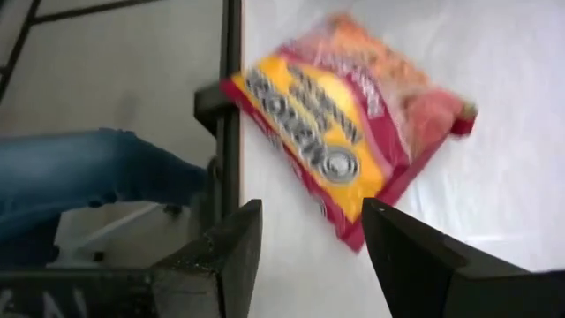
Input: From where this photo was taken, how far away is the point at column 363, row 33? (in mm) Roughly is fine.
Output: 190
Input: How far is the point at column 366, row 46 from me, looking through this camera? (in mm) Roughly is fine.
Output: 184
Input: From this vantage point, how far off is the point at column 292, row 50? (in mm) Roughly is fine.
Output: 193
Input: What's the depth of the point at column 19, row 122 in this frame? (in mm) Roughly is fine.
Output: 1371
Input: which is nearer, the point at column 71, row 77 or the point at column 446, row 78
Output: point at column 446, row 78
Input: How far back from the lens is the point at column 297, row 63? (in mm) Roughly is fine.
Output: 186
